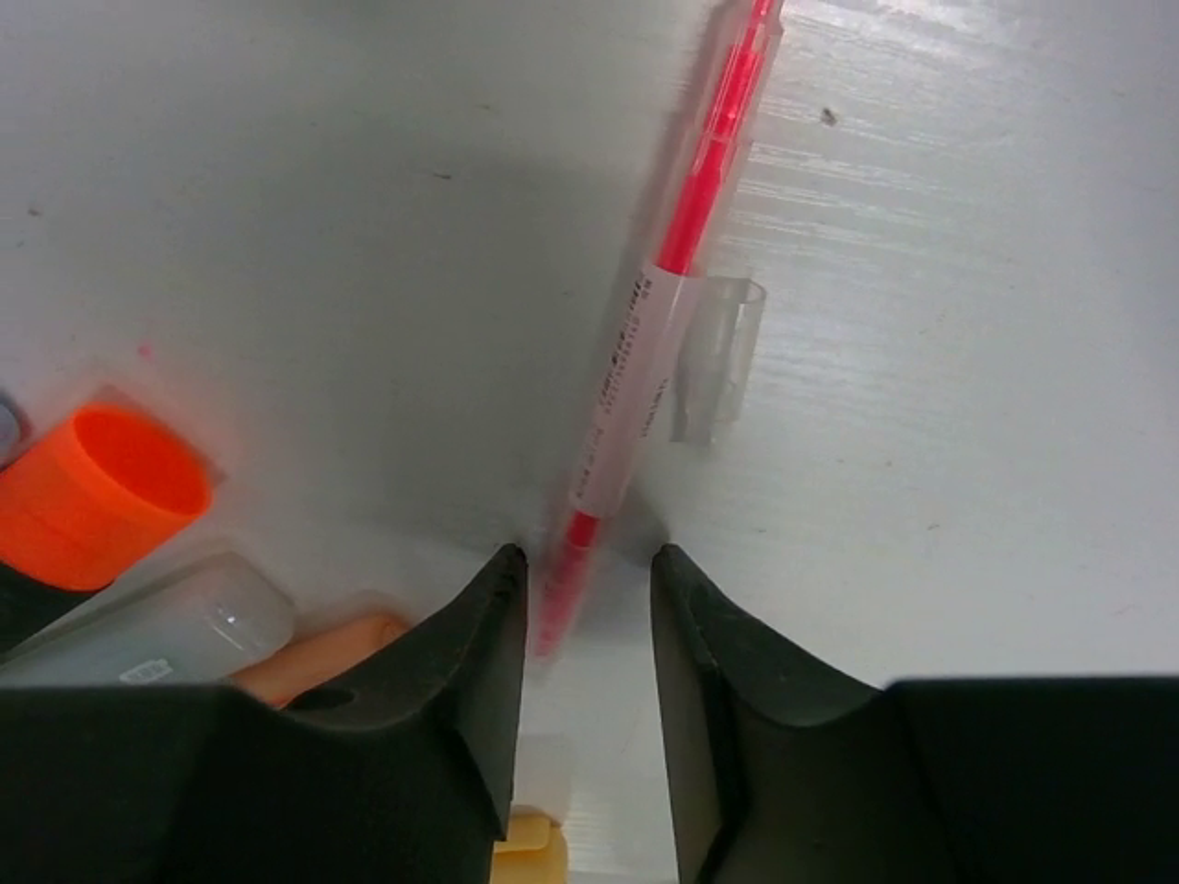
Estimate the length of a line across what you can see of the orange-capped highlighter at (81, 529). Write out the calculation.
True size ≈ 2.6 cm
Opposite edges: (26, 454), (116, 575)
Apparent size = √((116 − 26)² + (575 − 454)²) = 151 px
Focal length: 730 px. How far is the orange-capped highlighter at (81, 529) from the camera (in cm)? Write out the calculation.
Depth = focal length × true size ÷ apparent size = 730 × 2.6 ÷ 151 = 12.6 cm
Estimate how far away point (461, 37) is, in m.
0.09
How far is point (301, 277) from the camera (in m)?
0.11
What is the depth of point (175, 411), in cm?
12.6
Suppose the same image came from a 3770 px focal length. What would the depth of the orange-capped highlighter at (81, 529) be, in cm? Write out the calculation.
Depth = focal length × true size ÷ apparent size = 3770 × 2.6 ÷ 151 = 64.9 cm
